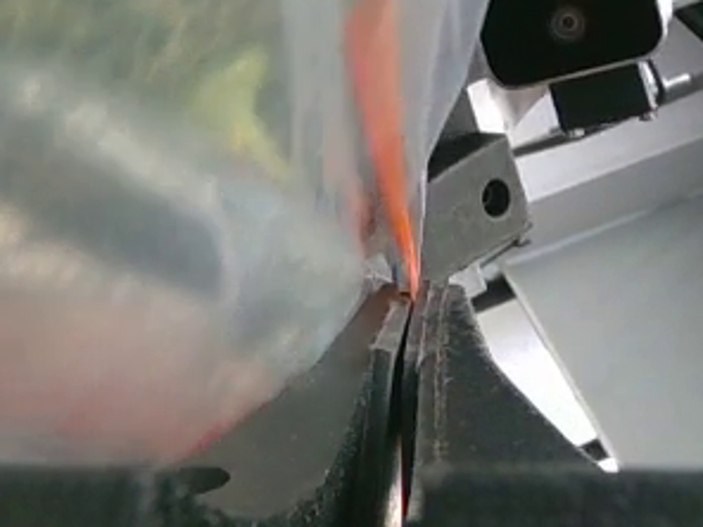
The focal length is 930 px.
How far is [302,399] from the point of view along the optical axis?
0.097m

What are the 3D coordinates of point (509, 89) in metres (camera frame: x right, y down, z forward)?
(0.037, -0.040, 0.211)

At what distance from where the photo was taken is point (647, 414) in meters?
3.310

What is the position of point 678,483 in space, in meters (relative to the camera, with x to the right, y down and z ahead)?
(0.012, 0.008, 0.033)

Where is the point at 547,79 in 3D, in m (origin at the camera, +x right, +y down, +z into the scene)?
(0.045, -0.042, 0.206)

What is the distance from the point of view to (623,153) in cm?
363.1

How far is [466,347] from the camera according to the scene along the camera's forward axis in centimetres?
11.1

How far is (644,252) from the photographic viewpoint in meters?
3.730

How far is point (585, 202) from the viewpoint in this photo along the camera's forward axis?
3673 mm

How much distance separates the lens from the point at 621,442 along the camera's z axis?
327.1cm

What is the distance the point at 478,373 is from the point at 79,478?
2.80 inches

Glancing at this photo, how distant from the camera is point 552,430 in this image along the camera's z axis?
8.7 centimetres

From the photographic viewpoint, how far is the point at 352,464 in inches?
3.20

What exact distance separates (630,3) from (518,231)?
5.5 centimetres
